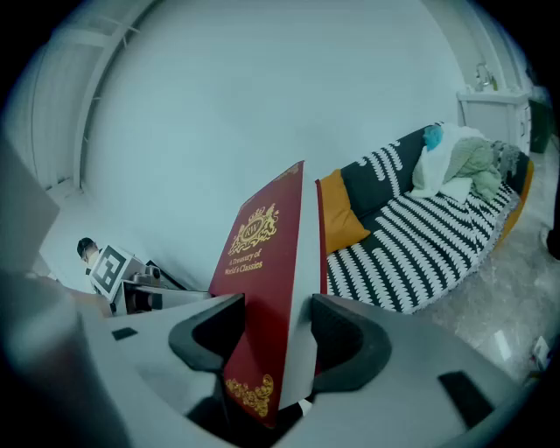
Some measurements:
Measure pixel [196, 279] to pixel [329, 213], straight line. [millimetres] Roughly 1380 mm in a straight line.
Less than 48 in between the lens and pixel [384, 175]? Yes.
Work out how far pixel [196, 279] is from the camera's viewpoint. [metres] Its depth is about 1.172 m.
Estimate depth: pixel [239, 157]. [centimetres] Its depth is about 67.1 cm.
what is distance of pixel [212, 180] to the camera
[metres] The camera is 0.729 m from pixel [212, 180].
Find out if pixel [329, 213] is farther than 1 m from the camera No.
